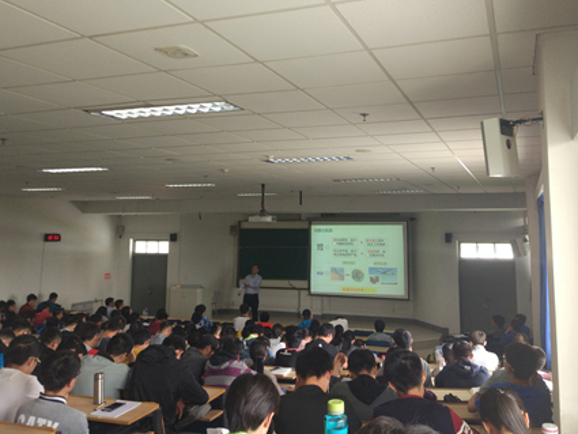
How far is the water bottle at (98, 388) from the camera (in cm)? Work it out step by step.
Edge pixels: (99, 372), (99, 405)
Physical size ≈ 21.2 cm
Size in the image = 405 − 372 = 33 px
Focal length ≈ 550 px
Distance = focal length × physical size / size in the image = 550 × 21.2 / 33 = 353.3 cm
